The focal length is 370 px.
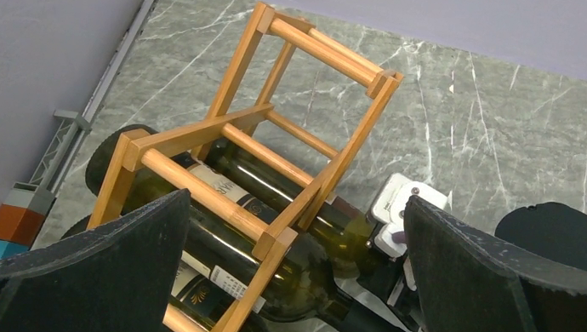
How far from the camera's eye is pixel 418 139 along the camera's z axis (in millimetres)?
545

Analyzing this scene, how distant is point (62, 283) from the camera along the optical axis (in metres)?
0.08

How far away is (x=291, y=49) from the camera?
1.327ft

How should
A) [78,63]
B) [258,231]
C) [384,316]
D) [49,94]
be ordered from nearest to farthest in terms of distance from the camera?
[258,231] < [384,316] < [49,94] < [78,63]

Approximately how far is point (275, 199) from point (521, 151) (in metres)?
0.44

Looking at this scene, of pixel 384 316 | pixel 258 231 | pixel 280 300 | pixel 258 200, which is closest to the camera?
pixel 258 231

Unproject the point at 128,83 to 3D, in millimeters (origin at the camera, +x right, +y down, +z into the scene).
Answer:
(-238, -119, 536)

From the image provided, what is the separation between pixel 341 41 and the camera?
0.61 m

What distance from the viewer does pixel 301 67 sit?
22.71 inches

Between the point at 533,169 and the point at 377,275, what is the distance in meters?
0.40

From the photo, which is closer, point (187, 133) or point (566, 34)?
point (187, 133)

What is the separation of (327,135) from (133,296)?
1.458ft

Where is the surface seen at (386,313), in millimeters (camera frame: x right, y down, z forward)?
(113, 179, 443)

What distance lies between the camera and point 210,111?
33.5 cm

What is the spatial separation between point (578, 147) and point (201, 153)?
59.4 centimetres

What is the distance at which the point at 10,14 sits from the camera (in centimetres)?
39.1

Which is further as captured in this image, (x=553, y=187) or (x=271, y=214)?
(x=553, y=187)

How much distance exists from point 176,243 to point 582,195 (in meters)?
0.62

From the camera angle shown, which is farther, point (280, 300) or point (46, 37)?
point (46, 37)

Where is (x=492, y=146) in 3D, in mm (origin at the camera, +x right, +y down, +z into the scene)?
(310, -30, 552)

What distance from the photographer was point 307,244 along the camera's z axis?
297 millimetres

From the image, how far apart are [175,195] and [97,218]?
0.16 metres

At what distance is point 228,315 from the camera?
0.879 feet
